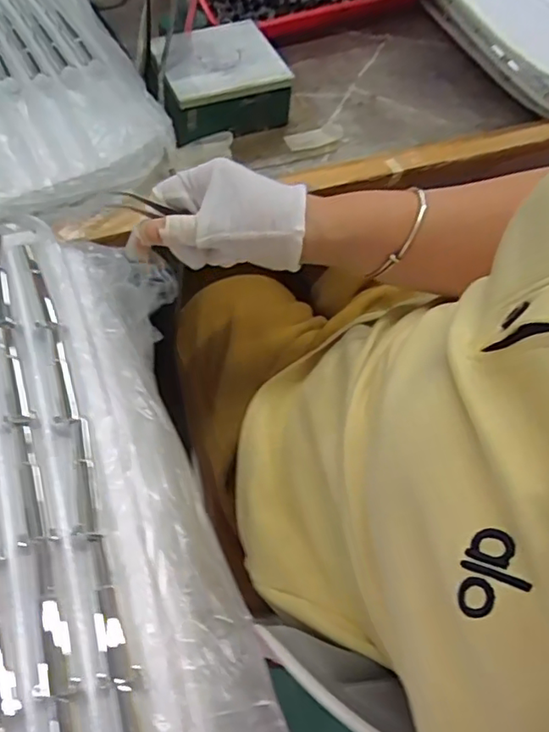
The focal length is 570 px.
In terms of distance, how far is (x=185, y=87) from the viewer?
588 millimetres

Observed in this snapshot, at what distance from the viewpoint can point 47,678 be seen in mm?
252

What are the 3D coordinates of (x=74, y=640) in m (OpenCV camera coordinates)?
(-0.104, 0.142, 0.266)

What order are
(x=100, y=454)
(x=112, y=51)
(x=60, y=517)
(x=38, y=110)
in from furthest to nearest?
(x=112, y=51) → (x=38, y=110) → (x=100, y=454) → (x=60, y=517)

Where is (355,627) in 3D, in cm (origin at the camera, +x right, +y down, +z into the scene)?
(4.6, 16.7, 36.0)

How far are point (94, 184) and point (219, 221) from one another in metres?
0.193

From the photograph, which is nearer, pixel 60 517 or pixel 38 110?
pixel 60 517

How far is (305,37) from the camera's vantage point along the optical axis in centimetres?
74.7

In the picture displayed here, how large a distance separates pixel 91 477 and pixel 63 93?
453mm

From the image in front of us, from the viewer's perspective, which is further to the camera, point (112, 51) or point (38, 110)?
point (112, 51)

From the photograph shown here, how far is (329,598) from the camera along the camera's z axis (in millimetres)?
380

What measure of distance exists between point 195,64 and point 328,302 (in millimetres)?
282

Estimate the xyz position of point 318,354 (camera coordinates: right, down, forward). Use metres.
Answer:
(0.030, -0.006, 0.498)

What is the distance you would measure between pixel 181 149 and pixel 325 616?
1.531ft

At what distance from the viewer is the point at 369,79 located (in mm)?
721

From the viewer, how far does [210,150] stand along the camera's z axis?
614mm

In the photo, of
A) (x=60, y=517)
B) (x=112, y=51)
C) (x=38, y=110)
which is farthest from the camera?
(x=112, y=51)

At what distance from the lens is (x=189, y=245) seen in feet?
1.305

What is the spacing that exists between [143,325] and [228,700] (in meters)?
0.281

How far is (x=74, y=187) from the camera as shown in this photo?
50.3cm

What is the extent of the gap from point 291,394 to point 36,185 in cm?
29.3

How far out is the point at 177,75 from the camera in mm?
600
